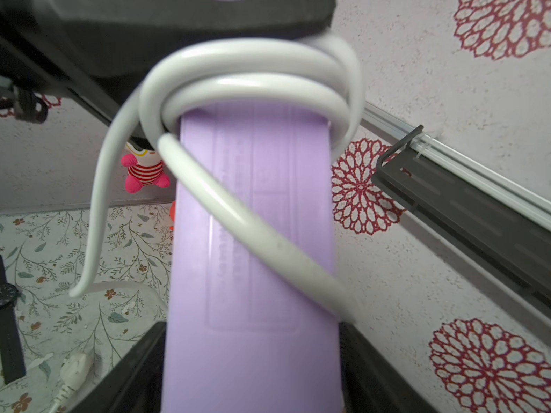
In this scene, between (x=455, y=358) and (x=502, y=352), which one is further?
(x=455, y=358)

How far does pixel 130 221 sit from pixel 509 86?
775mm

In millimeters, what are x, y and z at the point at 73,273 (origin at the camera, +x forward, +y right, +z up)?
(415, -388, -120)

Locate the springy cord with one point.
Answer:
[246,75]

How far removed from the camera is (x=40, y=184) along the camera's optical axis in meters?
0.502

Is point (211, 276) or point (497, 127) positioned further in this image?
point (497, 127)

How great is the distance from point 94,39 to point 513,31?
567mm

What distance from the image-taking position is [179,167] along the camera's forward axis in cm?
7.1

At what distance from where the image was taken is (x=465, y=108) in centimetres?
43.5

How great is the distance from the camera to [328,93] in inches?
2.95

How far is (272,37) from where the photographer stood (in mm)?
69

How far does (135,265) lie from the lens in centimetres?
48.0

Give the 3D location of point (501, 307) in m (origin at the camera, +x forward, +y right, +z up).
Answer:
(0.433, 0.373, -0.158)

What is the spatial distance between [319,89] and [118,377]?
9.7 cm

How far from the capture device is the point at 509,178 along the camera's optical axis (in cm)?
40.9

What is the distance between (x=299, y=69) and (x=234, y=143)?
0.028m

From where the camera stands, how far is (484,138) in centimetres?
42.4

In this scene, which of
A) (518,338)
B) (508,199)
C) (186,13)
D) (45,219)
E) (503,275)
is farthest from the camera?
(45,219)
